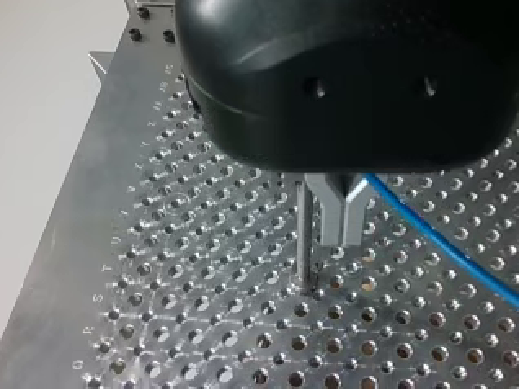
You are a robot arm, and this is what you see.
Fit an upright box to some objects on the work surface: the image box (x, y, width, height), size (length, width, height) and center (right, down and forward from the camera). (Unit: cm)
1. metal rod: [295, 181, 18, 107]; [1.0, 0.8, 9.6]; [2.4, 2.8, 26.3] cm

